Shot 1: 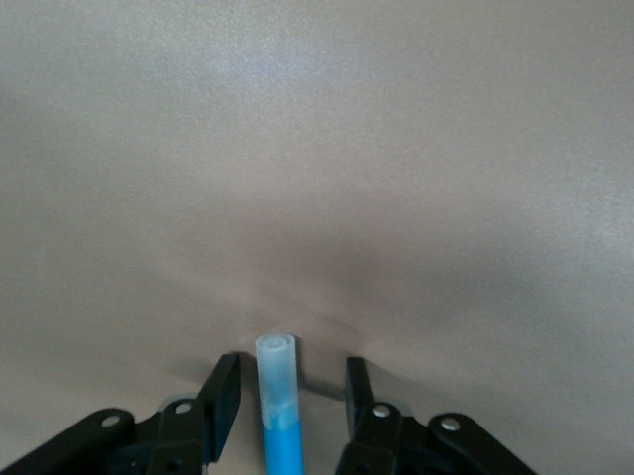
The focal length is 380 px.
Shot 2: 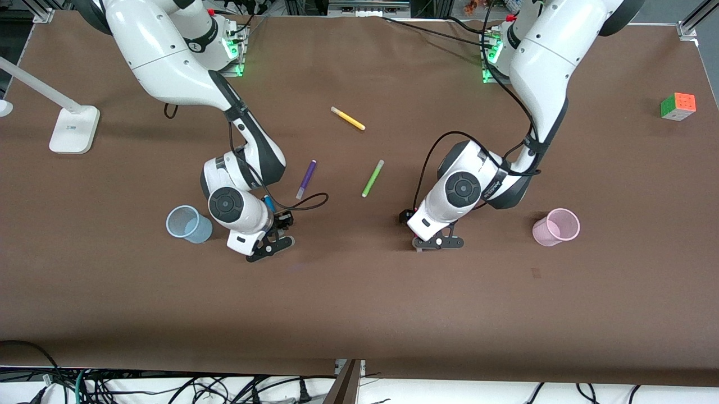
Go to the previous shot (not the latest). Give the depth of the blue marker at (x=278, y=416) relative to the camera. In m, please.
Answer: ~0.150 m
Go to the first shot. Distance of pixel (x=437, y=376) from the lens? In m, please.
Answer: ~0.151 m
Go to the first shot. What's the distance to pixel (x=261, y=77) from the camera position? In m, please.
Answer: ~0.136 m
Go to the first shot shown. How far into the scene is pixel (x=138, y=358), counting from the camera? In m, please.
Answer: ~0.162 m
